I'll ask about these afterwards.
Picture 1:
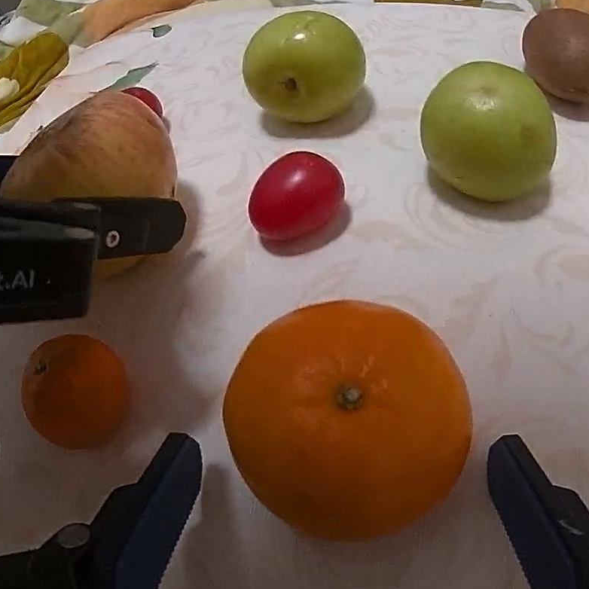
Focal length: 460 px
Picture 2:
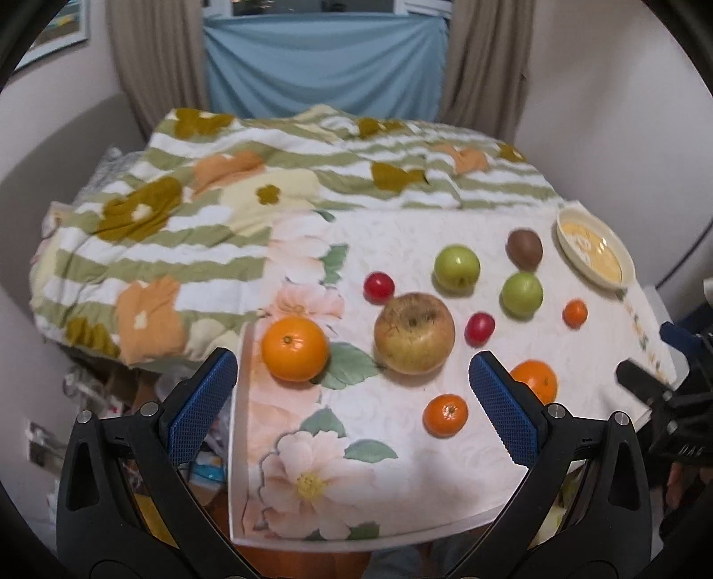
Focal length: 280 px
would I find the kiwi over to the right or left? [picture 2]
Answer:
right
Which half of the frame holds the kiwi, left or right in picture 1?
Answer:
right
